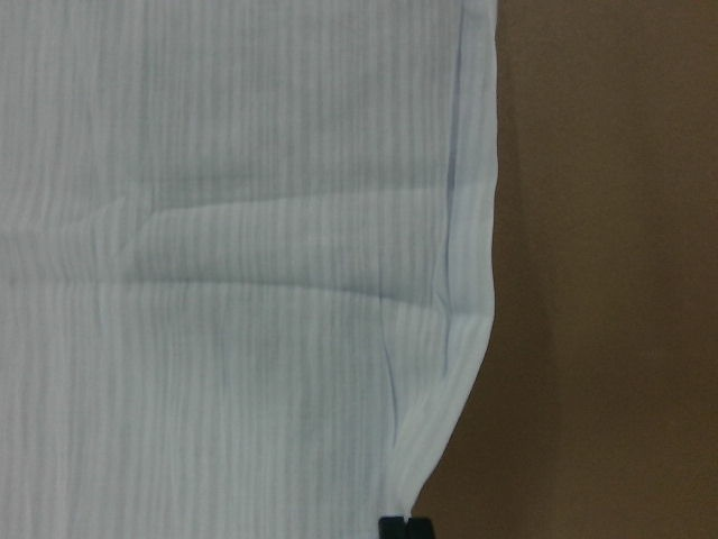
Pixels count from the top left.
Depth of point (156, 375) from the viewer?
19.3cm
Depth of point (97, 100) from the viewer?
19.7cm
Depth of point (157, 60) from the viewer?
19.7cm
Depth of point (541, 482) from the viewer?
18.5cm
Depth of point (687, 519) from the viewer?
18.2cm
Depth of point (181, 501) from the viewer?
19.1cm
